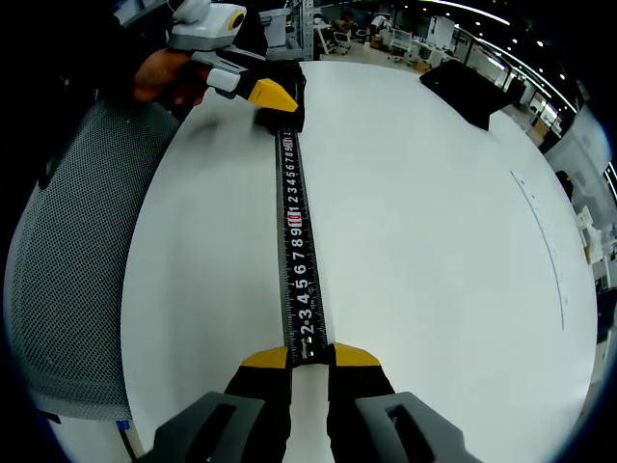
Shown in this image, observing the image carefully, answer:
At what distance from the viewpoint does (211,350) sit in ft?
0.395

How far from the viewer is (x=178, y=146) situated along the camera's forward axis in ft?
0.738

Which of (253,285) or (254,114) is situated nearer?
(253,285)

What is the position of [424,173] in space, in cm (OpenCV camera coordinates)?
(12.3, -7.8, 18.8)

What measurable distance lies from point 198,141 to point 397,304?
0.989 feet

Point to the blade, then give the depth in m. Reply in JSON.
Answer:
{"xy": [294, 242], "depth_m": 0.139}

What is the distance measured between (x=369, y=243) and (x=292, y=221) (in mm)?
61

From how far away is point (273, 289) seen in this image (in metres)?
0.139

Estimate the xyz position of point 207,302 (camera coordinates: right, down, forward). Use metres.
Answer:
(-0.078, 0.043, 0.135)

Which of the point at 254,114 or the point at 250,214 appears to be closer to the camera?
the point at 250,214

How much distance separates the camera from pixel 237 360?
118 mm

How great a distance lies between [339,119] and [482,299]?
26.4 cm

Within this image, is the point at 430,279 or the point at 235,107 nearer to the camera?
the point at 430,279

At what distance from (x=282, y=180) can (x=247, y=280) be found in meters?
0.086

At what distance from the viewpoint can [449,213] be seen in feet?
0.538

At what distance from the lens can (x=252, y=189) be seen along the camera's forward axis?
7.11 inches

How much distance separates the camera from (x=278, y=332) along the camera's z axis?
0.127 metres

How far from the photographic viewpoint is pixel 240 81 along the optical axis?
148 mm
